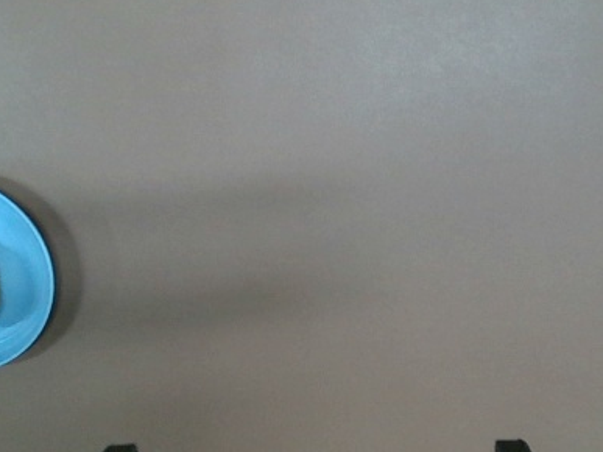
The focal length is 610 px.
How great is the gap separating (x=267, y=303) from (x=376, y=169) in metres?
0.174

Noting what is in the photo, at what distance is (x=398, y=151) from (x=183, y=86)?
0.696 ft

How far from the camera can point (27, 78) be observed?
587 mm

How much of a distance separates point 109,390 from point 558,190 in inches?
19.82

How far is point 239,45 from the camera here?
568 millimetres

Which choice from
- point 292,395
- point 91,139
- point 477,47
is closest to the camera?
point 477,47

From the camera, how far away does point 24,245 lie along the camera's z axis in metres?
0.606

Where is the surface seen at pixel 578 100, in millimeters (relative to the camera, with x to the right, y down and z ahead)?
(266, -121, 556)

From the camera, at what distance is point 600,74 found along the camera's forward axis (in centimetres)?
55.0

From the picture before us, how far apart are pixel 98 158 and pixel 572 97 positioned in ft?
1.504

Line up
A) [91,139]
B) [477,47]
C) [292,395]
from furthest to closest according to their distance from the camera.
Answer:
[292,395], [91,139], [477,47]

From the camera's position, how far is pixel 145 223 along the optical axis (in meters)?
0.609

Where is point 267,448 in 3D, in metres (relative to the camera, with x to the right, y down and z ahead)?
(-0.036, 0.239, 0.651)

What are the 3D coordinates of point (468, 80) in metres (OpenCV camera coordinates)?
(0.158, -0.138, 0.560)

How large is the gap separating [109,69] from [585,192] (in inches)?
18.59

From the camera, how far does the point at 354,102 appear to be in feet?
1.874

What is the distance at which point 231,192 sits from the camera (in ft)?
1.957

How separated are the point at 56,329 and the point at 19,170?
164mm

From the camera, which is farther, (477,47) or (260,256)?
(260,256)

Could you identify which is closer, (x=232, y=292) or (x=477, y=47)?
(x=477, y=47)

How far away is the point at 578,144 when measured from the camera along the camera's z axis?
22.23 inches

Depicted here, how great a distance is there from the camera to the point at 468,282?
600 mm

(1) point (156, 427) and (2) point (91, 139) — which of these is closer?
(2) point (91, 139)
